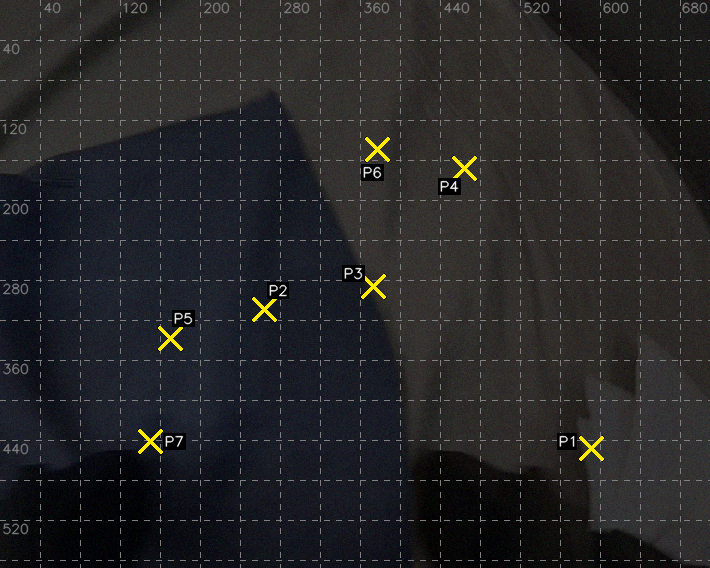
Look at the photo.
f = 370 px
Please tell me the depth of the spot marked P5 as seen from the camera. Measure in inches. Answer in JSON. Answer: {"answer_in": 3.8}
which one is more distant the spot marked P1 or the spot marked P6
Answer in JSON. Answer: {"answer": "spot marked P6"}
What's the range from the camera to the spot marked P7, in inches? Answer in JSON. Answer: {"answer_in": 3.5}
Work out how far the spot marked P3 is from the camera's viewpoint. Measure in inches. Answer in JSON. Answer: {"answer_in": 4.4}
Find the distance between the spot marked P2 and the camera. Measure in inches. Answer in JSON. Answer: {"answer_in": 4.0}
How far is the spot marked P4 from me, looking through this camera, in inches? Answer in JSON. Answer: {"answer_in": 5.6}
